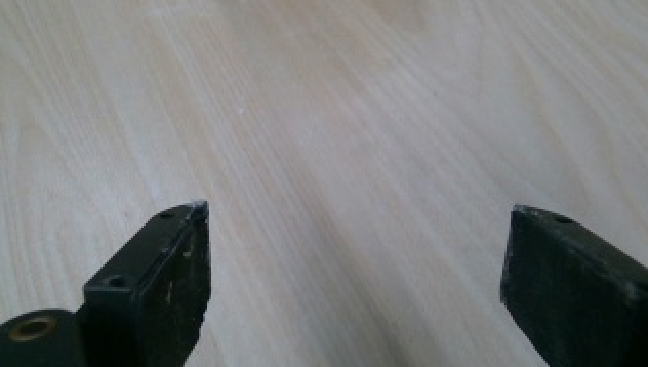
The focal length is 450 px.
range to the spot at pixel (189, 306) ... 8.6 centimetres.
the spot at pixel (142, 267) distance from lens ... 7.0 centimetres.
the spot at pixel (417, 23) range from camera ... 18.8 centimetres.
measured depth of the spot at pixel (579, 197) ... 15.6 centimetres.
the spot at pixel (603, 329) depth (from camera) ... 7.1 centimetres.
